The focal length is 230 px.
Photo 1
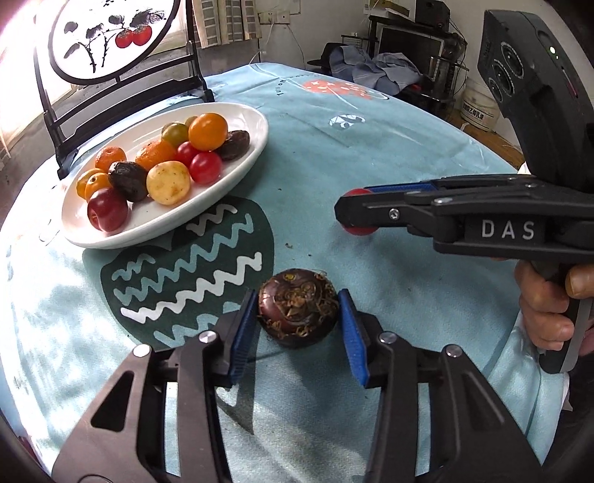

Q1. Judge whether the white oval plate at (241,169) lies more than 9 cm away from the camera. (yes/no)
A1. yes

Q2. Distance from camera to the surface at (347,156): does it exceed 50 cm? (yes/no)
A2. no

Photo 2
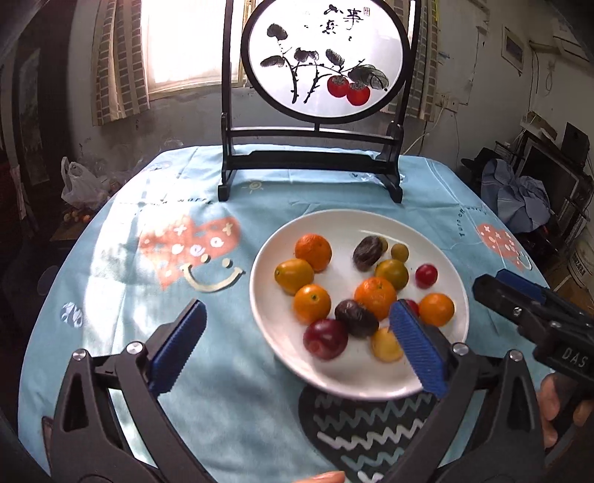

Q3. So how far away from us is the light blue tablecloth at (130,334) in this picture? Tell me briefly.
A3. Depth: 18.2 cm.

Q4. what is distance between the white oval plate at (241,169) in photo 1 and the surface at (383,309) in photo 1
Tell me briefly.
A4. roughly 13.5 cm

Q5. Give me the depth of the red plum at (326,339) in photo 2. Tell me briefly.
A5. Maybe 17.6 cm.

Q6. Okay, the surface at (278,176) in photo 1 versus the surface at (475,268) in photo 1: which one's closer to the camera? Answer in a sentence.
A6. It looks like the surface at (475,268) in photo 1 is nearer.

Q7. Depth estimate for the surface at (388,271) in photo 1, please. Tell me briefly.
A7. Maybe 14.4 cm.

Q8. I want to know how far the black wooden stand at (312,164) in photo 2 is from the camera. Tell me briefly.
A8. Somewhere near 44.4 cm.

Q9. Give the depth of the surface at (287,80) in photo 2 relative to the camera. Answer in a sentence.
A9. The camera is 34.8 cm from the surface at (287,80) in photo 2.

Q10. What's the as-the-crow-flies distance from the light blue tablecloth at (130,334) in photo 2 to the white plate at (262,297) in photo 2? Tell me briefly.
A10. Looks like 15.9 cm.

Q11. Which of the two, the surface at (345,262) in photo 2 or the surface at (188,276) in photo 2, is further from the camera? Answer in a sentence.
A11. The surface at (345,262) in photo 2 is farther.

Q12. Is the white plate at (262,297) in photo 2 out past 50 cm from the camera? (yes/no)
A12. no

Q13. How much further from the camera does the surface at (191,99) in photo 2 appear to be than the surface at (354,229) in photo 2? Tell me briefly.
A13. 51.1 cm behind.

